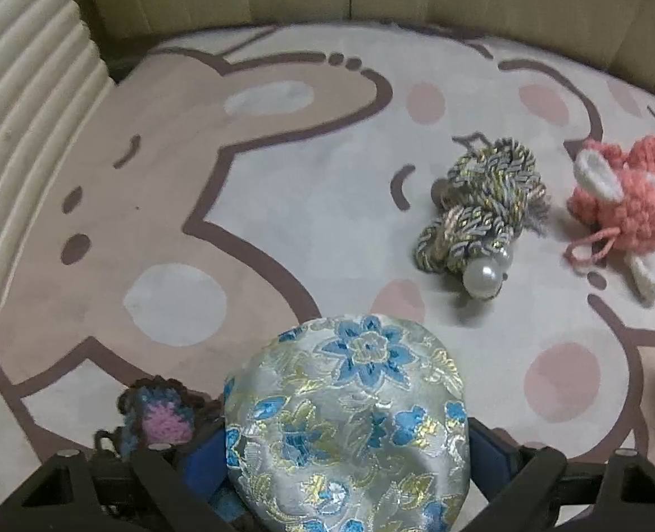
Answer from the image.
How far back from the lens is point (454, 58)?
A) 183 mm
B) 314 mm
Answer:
B
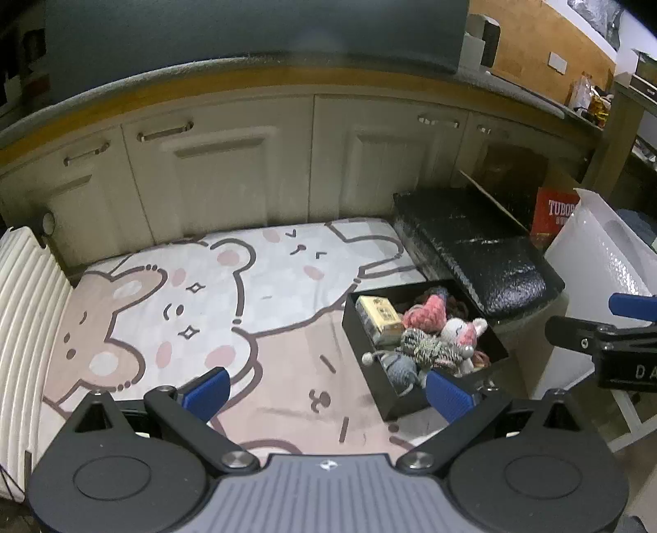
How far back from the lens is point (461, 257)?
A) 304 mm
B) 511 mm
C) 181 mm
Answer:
B
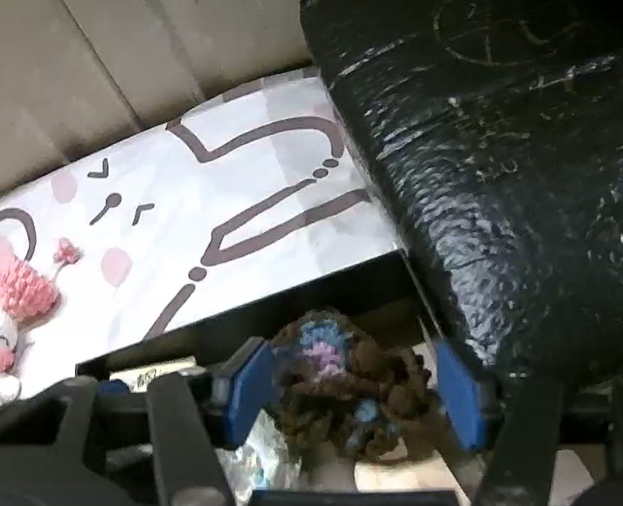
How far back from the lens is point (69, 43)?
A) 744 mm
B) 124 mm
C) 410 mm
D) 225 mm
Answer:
C
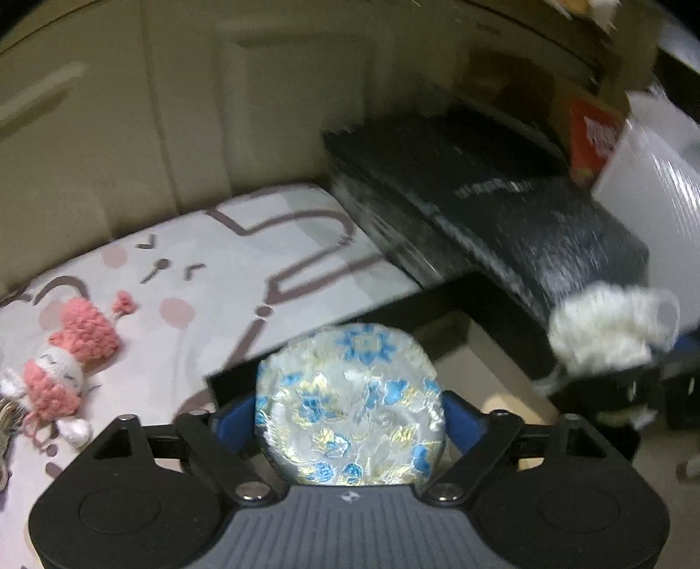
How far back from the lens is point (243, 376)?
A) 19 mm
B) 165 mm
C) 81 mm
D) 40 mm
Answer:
B
